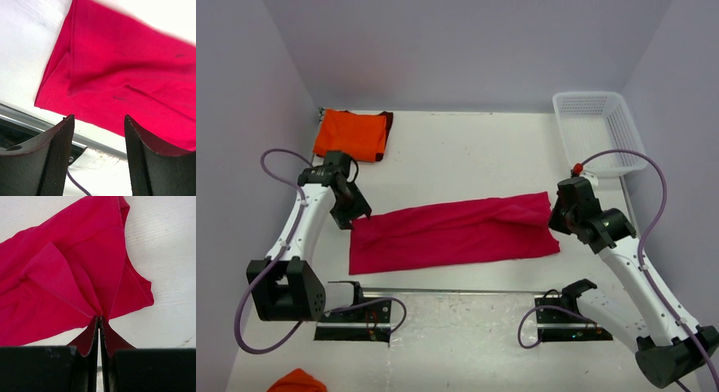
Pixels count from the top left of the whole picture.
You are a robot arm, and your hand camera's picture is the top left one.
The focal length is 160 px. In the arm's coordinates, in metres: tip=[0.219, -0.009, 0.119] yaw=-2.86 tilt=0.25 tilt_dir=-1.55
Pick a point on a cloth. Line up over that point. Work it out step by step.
Cloth: at (136, 73)
Where the gripper would land: (95, 77)
Gap right in the picture: about 0.060 m
Gap up in the picture: about 0.003 m
Picture right, in the arm's axes = (cos(yaw), sin(yaw)) = (cos(-2.86), sin(-2.86)) = (-0.961, -0.278)
Picture up, in the arm's axes = (-sin(yaw), cos(yaw)) = (0.278, -0.961)
Move = gap right * picture right + gap up * picture up = 0.060 * (-0.961, -0.278) + 0.003 * (0.278, -0.961) = (-0.057, -0.020) m
Goal = tip + move = (0.219, -0.009) + (-0.057, -0.020) = (0.162, -0.029) m
Distance to move = sqrt((-0.057)^2 + (-0.020)^2) = 0.060 m
Lined up already (within 0.02 m)? 0.060 >= 0.02, so no
